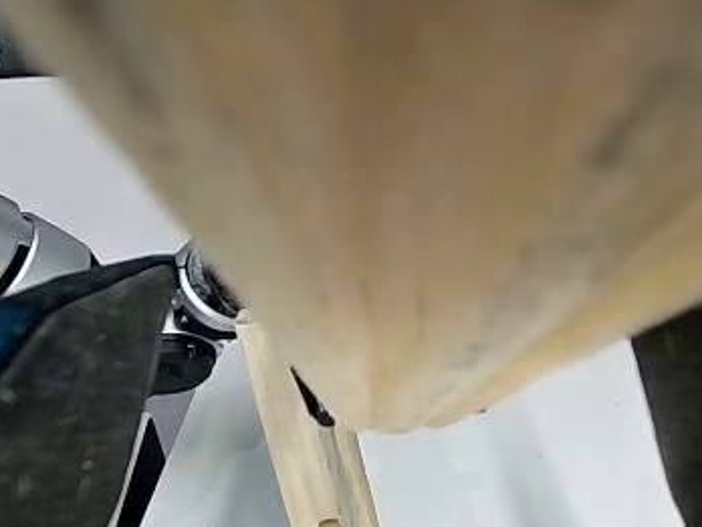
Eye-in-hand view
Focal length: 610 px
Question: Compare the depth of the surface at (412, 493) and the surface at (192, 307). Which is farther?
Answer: The more distant is the surface at (412, 493).

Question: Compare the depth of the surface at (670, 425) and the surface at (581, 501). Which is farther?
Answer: The more distant is the surface at (581, 501).

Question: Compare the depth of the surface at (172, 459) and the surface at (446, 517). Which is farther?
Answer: The more distant is the surface at (172, 459).

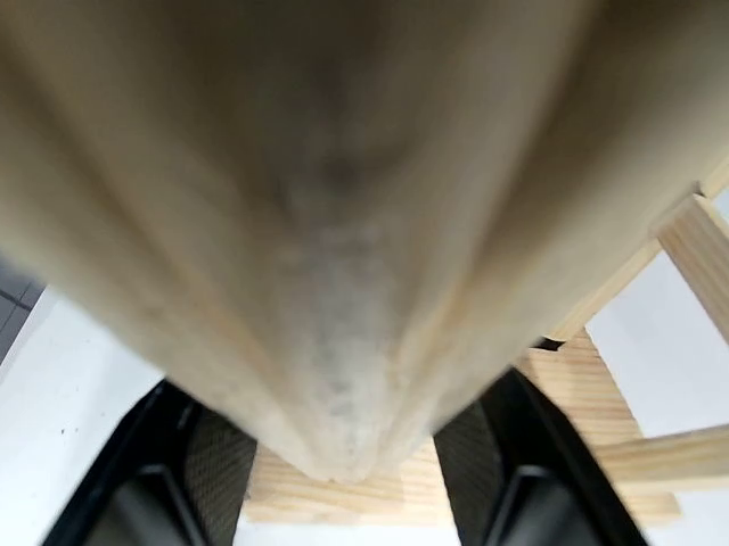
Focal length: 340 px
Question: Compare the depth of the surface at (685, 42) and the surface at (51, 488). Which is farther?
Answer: The more distant is the surface at (51, 488).

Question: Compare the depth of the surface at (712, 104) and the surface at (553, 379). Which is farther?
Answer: The more distant is the surface at (553, 379).

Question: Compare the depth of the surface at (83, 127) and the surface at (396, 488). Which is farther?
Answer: The more distant is the surface at (396, 488).

